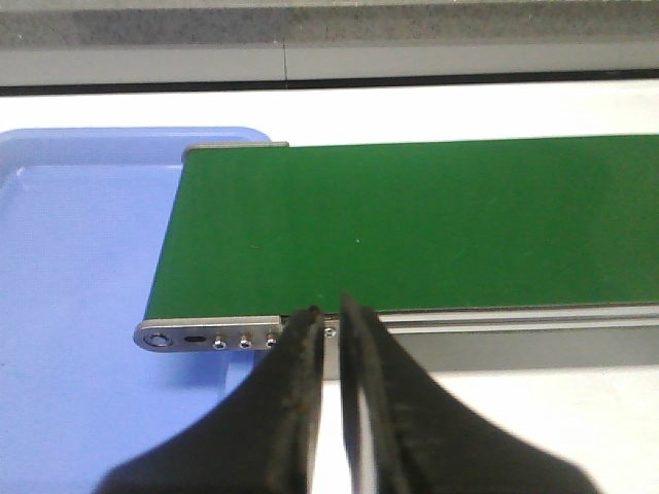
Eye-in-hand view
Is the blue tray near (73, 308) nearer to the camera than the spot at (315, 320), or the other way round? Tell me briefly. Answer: the spot at (315, 320)
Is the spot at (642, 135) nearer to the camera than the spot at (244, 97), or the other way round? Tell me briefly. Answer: the spot at (642, 135)
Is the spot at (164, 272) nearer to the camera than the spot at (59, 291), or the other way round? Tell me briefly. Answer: the spot at (164, 272)
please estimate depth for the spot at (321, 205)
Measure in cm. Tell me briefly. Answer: About 33.5 centimeters.
